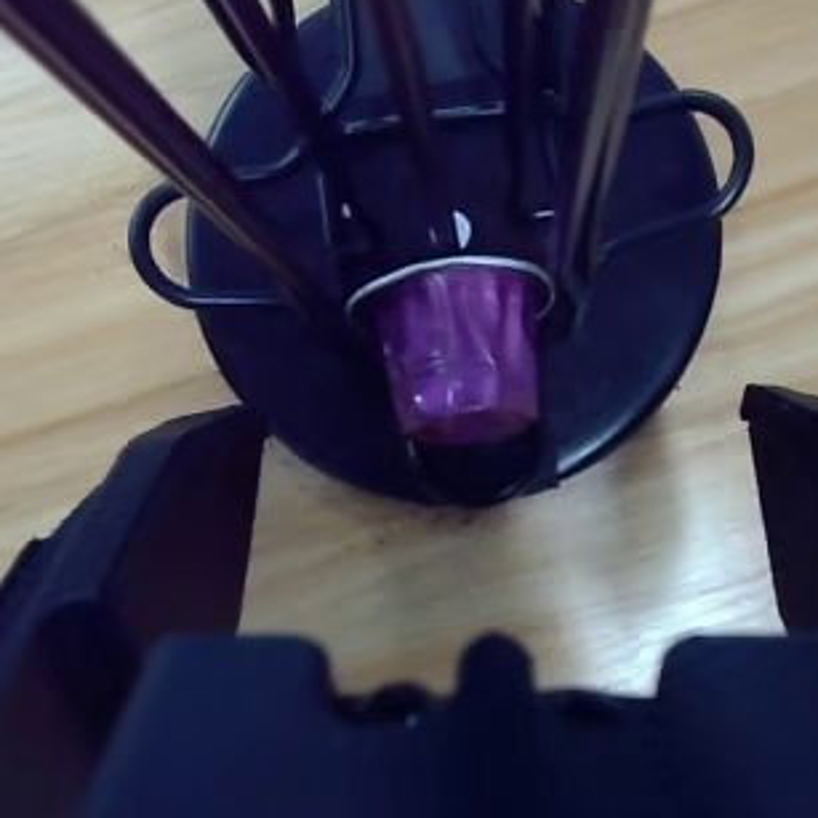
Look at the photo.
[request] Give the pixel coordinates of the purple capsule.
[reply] (459, 355)
